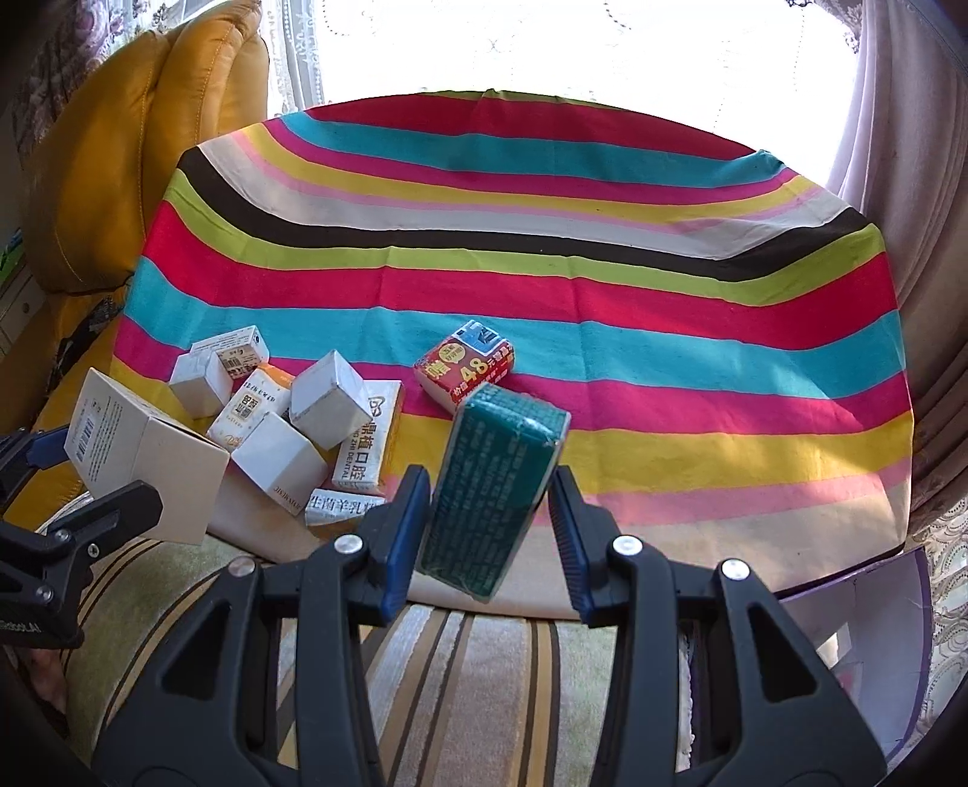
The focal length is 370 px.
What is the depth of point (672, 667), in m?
0.041
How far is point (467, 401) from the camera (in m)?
0.099
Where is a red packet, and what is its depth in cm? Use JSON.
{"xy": [475, 353], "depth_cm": 24.2}
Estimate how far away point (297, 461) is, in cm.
18.3
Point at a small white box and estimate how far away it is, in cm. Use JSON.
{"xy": [277, 457], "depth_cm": 17.8}
